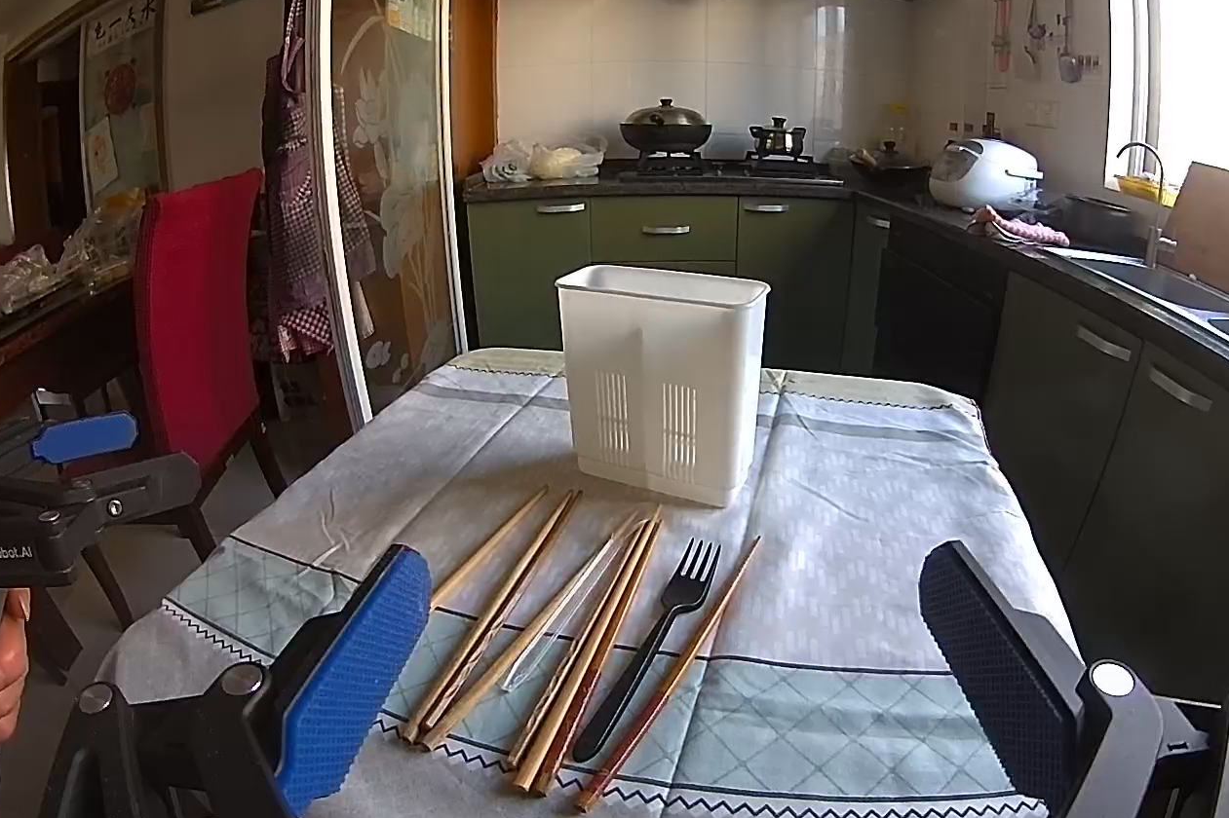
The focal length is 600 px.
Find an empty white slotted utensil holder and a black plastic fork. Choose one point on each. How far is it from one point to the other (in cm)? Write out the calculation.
Empty white slotted utensil holder: at (661, 378), depth ≈ 41.1 cm
Black plastic fork: at (661, 632), depth ≈ 32.5 cm
Difference in the image plane ≈ 14.7 cm
Depth difference = 41.1 - 32.5 = 8.6 cm
Straight-line distance = √(difference in the image plane² + depth difference²) = √(14.7² + 8.6²) = 17.0 cm
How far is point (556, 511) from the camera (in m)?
0.430
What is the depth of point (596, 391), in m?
0.441
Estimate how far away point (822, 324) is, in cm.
205.2
